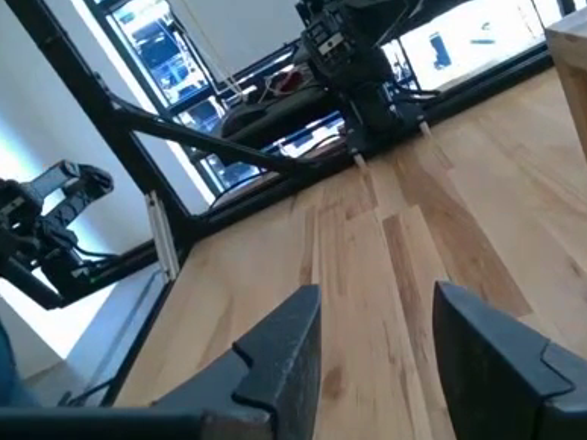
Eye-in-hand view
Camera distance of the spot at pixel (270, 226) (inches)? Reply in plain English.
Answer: The camera depth at the spot at pixel (270, 226) is 28.4 inches.
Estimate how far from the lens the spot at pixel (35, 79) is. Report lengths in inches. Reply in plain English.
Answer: Looking through the camera, the spot at pixel (35, 79) is about 144.7 inches away.
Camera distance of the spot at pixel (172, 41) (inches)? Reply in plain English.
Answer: The distance between the lens and the spot at pixel (172, 41) is 138.0 inches.
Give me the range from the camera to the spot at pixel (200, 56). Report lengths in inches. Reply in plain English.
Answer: The camera sees the spot at pixel (200, 56) at a depth of 133.5 inches.
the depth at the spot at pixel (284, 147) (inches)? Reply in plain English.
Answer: The depth of the spot at pixel (284, 147) is 43.4 inches.
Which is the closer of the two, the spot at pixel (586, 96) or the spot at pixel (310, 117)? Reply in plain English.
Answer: Of the spot at pixel (586, 96) and the spot at pixel (310, 117), the shallower in depth is the spot at pixel (586, 96).
